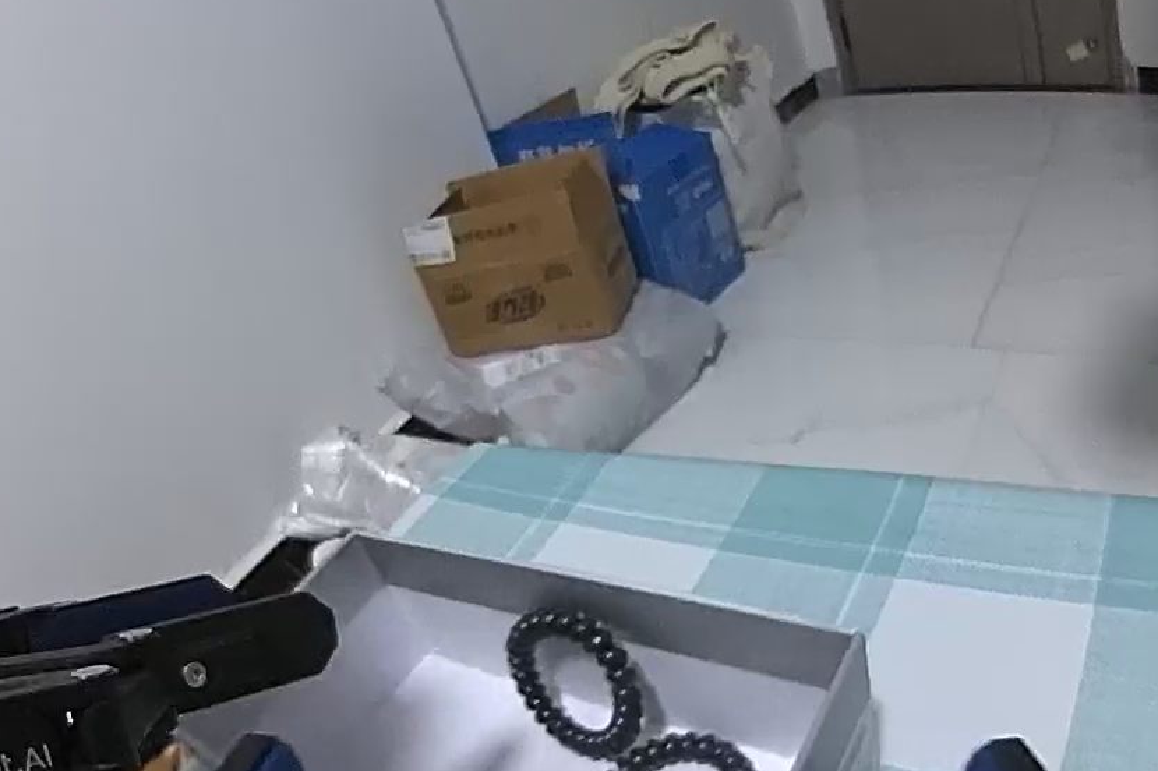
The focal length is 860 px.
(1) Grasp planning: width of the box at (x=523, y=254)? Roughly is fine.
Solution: 0.29 meters
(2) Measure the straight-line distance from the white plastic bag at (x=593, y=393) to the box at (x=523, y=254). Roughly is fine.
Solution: 0.21 meters
